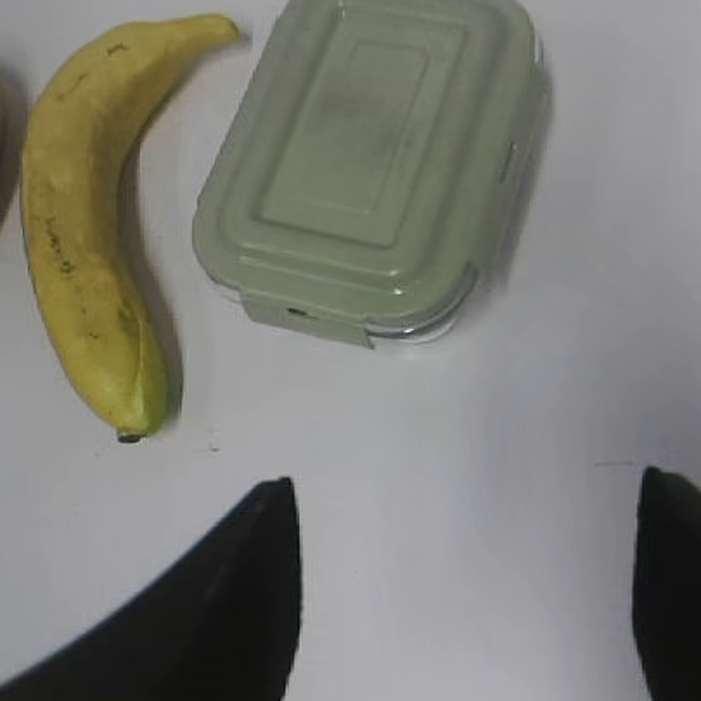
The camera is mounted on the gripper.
**Question:** To push the banana off the farther of the photo's left and right edges, which side of it do I poke, right or left?
**Answer:** Left.

**Question:** Which side of the banana do I nudge, right or left, so it ends up farther from the middle of the image?
**Answer:** Right.

